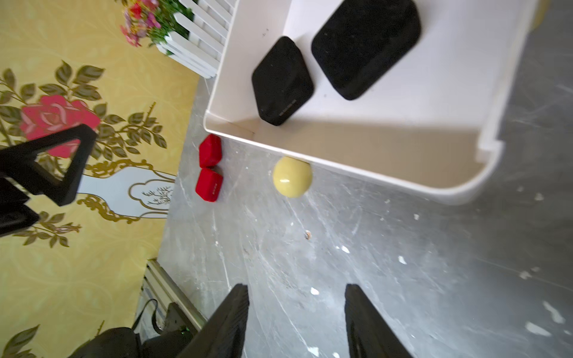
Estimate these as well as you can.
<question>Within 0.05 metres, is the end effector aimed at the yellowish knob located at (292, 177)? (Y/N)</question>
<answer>Y.</answer>
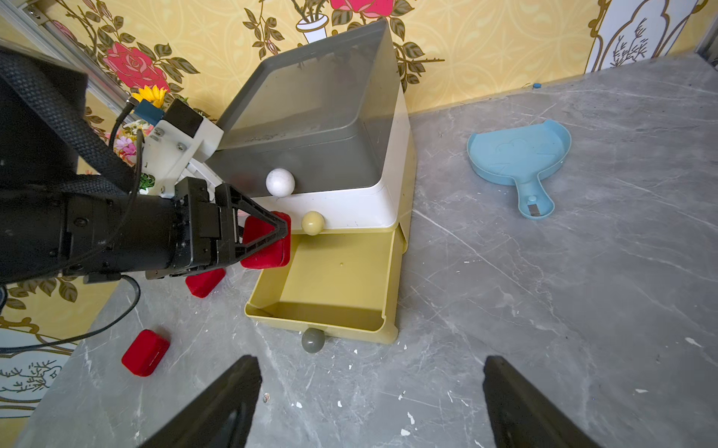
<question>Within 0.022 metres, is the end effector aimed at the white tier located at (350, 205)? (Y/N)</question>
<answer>N.</answer>
